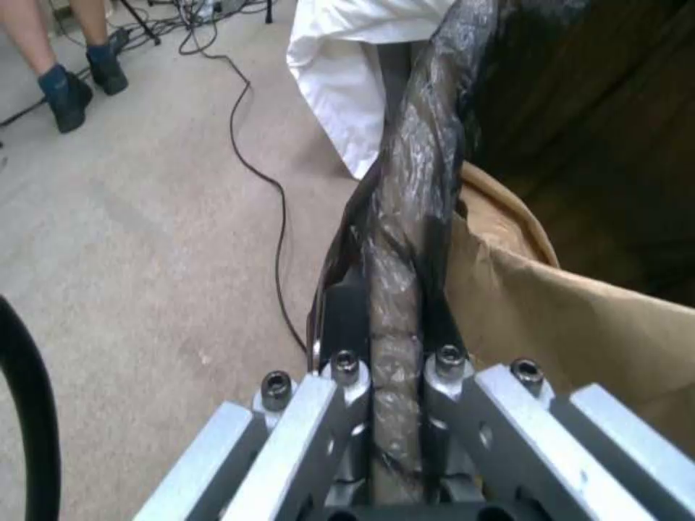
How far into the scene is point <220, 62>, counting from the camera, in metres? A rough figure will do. Looks like 1.40 m.
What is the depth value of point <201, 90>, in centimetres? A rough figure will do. Approximately 129 cm.
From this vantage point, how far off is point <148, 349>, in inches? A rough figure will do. The camera is 28 in from point <148, 349>.
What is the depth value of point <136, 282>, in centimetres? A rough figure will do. Roughly 80 cm from the viewpoint.
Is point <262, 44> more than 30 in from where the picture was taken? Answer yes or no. Yes
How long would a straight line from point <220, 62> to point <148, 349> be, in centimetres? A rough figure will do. About 101 cm apart.
